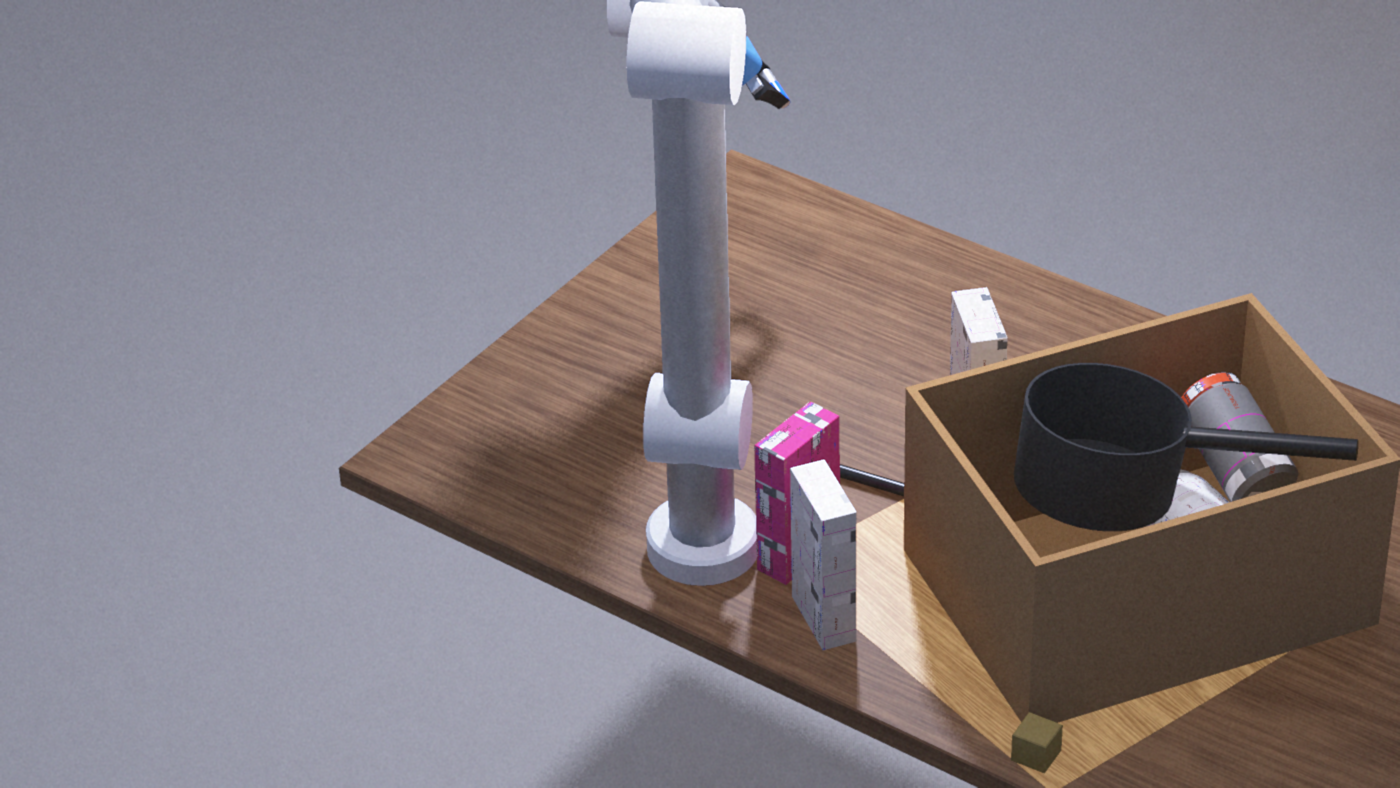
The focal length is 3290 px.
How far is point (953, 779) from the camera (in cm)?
437.8
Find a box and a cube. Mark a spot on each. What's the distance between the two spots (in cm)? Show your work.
Box: pixel (823, 554), depth ≈ 329.5 cm
Cube: pixel (1036, 742), depth ≈ 321.1 cm
Difference across the image ≈ 27.2 cm
Depth difference = 329.5 - 321.1 = 8.4 cm
Distance = √(difference across the image² + depth difference²) = √(27.2² + 8.4²) = 28.5 cm
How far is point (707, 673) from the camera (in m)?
4.55
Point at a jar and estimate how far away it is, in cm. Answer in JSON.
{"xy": [1236, 413], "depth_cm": 334.4}
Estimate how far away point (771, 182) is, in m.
4.04
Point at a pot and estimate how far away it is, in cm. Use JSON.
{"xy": [1123, 425], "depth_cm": 343.0}
